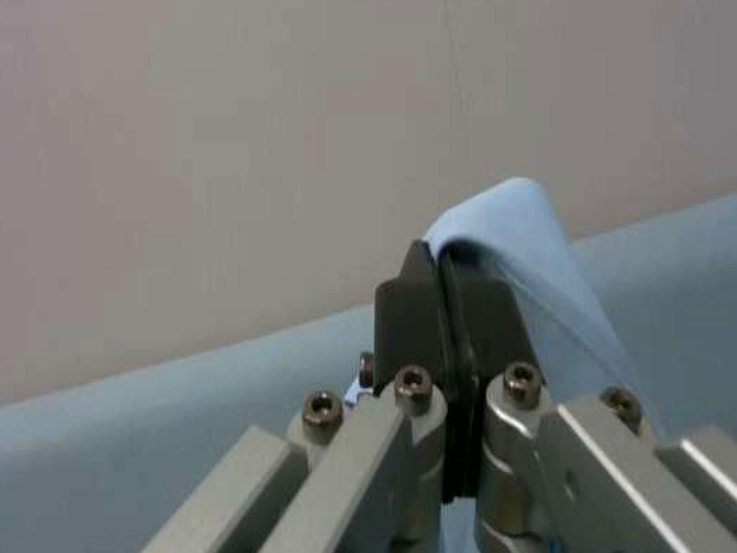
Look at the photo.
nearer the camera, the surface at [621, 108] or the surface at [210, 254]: The surface at [621, 108]
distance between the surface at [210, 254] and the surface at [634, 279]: 60.5 centimeters
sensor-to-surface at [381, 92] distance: 64.8 centimeters
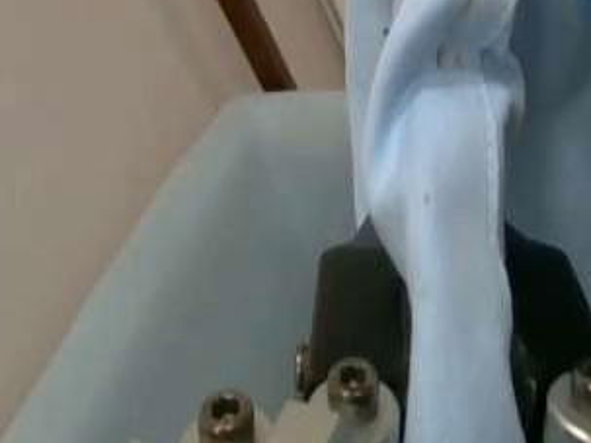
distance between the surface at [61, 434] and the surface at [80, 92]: 35.8 centimeters
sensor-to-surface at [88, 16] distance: 88.1 centimeters
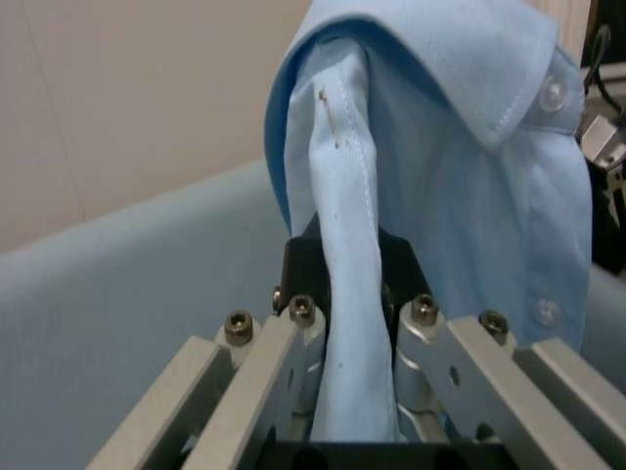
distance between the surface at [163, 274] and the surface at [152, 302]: 3.7 centimeters
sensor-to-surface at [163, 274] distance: 52.7 centimeters
